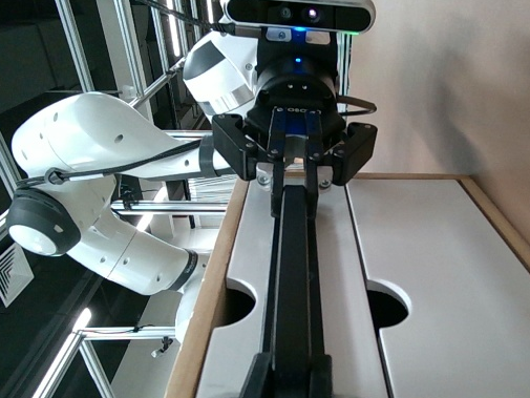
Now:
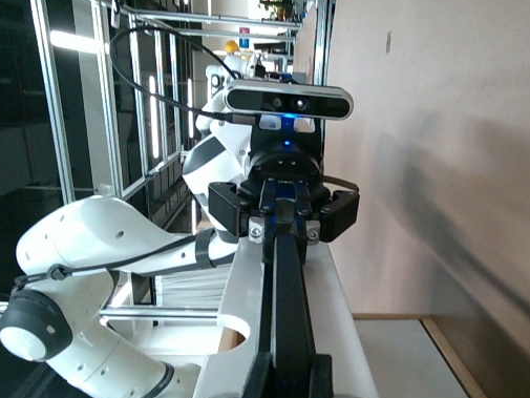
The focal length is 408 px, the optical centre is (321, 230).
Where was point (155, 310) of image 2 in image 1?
[189, 204]
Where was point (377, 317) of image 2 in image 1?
[403, 179]
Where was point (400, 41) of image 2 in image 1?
out of view
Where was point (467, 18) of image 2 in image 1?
out of view
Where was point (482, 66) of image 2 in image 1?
out of view
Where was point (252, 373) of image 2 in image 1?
on the gripper
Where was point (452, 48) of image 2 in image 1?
out of view
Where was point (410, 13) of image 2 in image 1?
out of view
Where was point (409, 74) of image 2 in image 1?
out of view
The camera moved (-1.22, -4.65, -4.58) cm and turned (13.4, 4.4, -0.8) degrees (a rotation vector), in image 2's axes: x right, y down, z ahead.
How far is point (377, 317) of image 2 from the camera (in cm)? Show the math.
Match in image 1: (403, 179)
Lens distortion: small
Without the rotation = (403, 179) rotated by (-13.4, -4.4, 0.8) degrees = (371, 276)
Shift in y = 276 − 317 = -41 px
Pixels from centre = 276 − 230 = 46 px
Depth = (focal length × move down − pixels from centre × move ahead) ÷ shift = (408 × (-4.65) − 46 × (-4.58)) ÷ (-41) = (-1897.2 − (-210.68)) ÷ (-41) = -1686.52 ÷ (-41) = 41.1 cm
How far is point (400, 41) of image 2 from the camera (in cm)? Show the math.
Match in image 1: out of view, so can't triangulate
Estimated depth ≈ 53.9 cm
